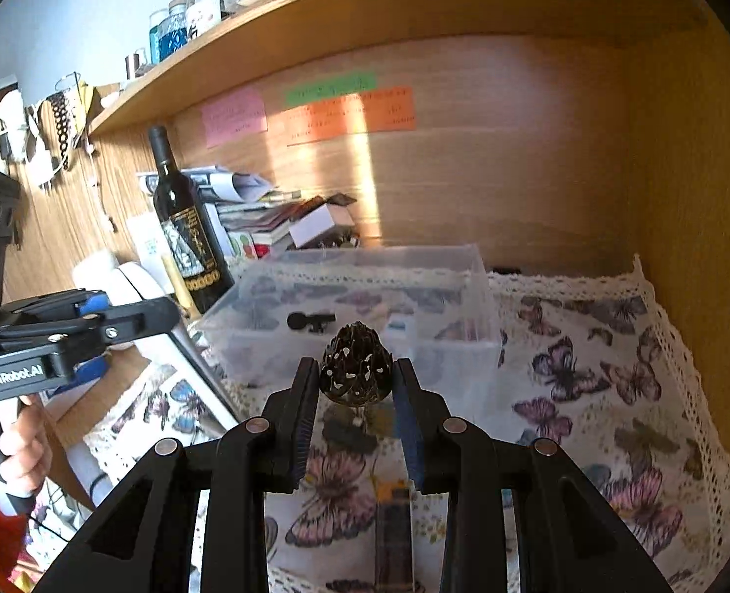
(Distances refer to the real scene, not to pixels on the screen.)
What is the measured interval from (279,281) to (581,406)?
0.40 metres

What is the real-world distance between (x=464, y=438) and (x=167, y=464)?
7.6 cm

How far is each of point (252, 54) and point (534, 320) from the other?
437 millimetres

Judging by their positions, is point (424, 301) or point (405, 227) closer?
point (424, 301)

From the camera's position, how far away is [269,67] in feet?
1.06

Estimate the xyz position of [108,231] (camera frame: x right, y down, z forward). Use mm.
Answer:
(-432, -111, 369)

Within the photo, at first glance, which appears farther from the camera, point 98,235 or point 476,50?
point 98,235

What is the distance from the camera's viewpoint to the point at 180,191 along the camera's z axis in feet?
1.10

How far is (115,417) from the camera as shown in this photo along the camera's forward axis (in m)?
0.24

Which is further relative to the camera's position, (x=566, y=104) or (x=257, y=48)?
(x=566, y=104)

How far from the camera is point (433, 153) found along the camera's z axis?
1.234ft

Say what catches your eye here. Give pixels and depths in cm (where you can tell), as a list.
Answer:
- butterfly cloth (607, 387): 19.9 cm
- dark spotted pine cone (355, 367): 11.1 cm
- wooden shelf (410, 12)

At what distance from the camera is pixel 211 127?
1.468 feet

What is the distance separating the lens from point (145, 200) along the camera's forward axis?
432 millimetres

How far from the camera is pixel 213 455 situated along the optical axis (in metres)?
0.07

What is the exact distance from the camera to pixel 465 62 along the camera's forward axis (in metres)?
0.29

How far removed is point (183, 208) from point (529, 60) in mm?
494

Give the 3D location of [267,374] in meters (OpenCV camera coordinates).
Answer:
(-0.091, 0.074, 0.269)
